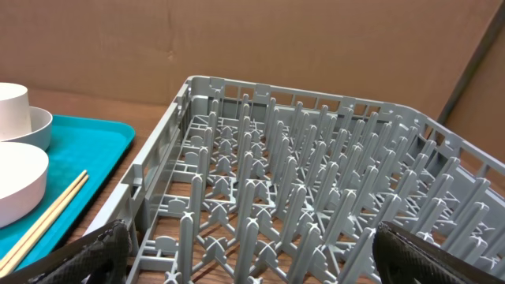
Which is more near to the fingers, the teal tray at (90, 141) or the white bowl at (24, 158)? the white bowl
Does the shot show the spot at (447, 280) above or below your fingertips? below
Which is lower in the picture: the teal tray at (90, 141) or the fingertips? the fingertips
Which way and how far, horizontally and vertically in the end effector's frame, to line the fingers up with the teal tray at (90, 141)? left: 27.2 cm / down: 10.8 cm
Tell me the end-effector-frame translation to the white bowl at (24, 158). left: 28.1 cm / down: 7.8 cm / forward: 20.2 cm
